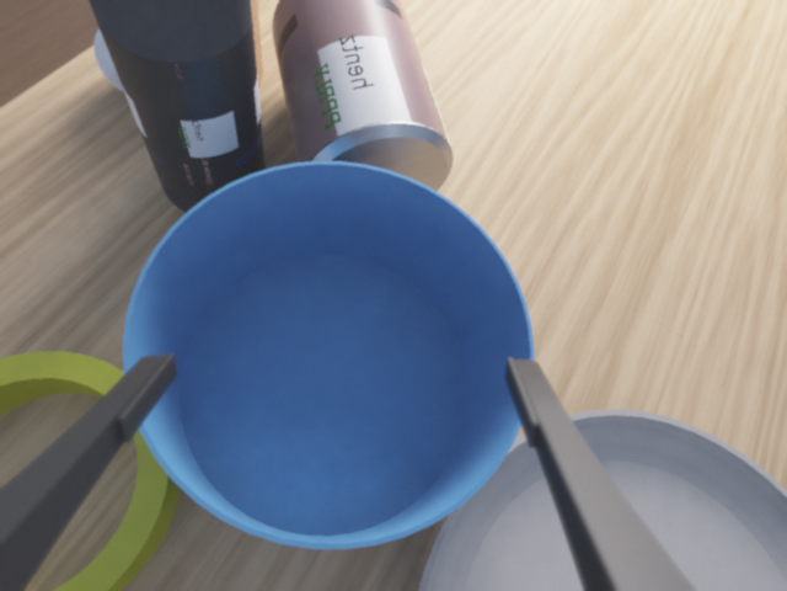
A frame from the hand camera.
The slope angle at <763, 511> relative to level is 28 deg.
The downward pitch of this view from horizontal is 63 deg.
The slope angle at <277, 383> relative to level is 0 deg.
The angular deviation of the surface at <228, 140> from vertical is 0 deg.
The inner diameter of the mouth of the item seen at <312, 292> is 0.131 m.
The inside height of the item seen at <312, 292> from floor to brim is 0.070 m.
